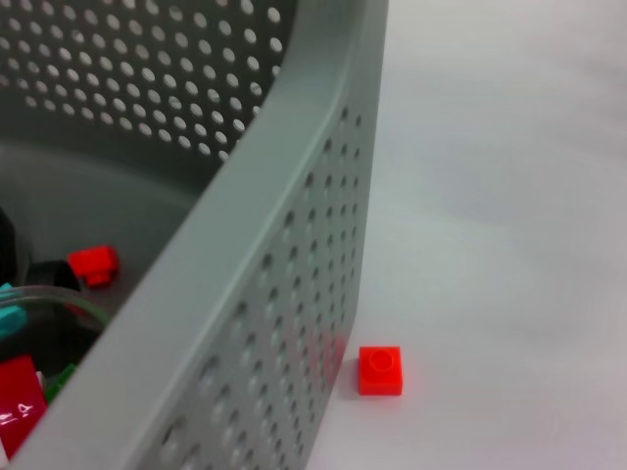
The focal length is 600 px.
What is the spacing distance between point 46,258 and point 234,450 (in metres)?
0.190

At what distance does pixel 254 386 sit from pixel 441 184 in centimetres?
19.9

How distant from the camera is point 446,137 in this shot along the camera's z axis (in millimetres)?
310

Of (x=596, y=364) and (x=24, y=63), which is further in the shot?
(x=24, y=63)

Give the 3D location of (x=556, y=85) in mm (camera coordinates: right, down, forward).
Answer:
(137, -84, 329)

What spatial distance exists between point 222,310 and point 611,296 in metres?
0.227

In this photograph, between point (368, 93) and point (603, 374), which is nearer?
point (368, 93)

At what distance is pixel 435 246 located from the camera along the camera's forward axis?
268 mm

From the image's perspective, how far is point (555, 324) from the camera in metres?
0.241

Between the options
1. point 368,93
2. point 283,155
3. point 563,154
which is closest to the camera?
point 283,155

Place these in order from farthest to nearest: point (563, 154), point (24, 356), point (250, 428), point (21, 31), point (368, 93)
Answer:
1. point (563, 154)
2. point (21, 31)
3. point (24, 356)
4. point (368, 93)
5. point (250, 428)

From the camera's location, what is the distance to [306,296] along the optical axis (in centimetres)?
13.7

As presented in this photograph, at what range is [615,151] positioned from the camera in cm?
29.8

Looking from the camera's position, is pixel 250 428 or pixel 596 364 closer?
pixel 250 428

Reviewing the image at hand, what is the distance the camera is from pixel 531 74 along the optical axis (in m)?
0.336

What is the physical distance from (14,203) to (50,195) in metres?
0.017

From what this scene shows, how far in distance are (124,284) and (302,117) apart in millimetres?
196

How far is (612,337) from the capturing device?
0.237 m

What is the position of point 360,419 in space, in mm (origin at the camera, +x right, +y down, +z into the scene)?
(20, 67, 221)

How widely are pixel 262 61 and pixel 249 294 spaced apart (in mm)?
131

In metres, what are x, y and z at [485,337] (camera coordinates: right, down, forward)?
(0.071, 0.039, 0.240)

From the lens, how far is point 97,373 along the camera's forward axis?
6.1 centimetres

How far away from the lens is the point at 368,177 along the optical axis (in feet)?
0.578
